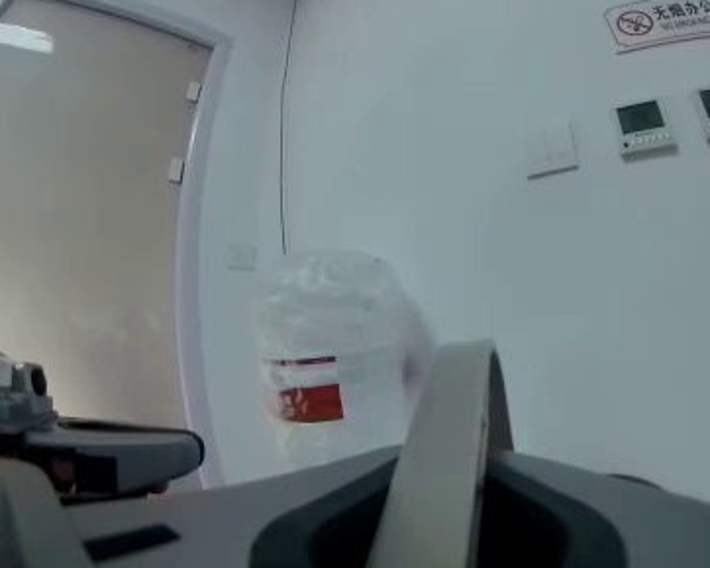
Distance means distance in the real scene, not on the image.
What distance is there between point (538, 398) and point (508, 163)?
1.338ft

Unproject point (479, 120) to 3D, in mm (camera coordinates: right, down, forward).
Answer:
(220, -318, 489)

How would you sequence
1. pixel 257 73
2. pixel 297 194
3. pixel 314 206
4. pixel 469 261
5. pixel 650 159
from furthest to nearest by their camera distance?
1. pixel 257 73
2. pixel 297 194
3. pixel 314 206
4. pixel 469 261
5. pixel 650 159

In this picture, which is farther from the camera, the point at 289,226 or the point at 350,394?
the point at 289,226

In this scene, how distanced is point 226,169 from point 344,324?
2.994ft

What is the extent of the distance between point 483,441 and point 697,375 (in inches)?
17.14

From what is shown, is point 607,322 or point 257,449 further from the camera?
point 257,449

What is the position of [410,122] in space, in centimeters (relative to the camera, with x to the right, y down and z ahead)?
(11.0, -36.6, 61.7)

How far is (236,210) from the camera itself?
1077 millimetres

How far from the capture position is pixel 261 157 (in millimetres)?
1152

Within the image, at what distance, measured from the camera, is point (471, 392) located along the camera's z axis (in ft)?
0.30

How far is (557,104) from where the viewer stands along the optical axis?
37.6 cm

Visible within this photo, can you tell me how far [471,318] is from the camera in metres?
0.49

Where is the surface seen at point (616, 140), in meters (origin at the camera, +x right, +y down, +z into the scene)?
(0.375, -0.231, 0.307)

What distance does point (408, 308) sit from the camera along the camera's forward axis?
1.962ft

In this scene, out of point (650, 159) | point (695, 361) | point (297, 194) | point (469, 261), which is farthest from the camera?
point (297, 194)

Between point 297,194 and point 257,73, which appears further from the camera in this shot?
point 257,73

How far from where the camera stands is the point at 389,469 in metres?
0.08

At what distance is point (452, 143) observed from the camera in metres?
0.53

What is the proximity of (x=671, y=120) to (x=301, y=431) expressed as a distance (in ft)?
2.45

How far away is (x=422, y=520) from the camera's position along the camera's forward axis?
58 millimetres

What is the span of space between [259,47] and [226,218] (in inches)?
32.32

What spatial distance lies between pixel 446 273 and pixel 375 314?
0.18 meters
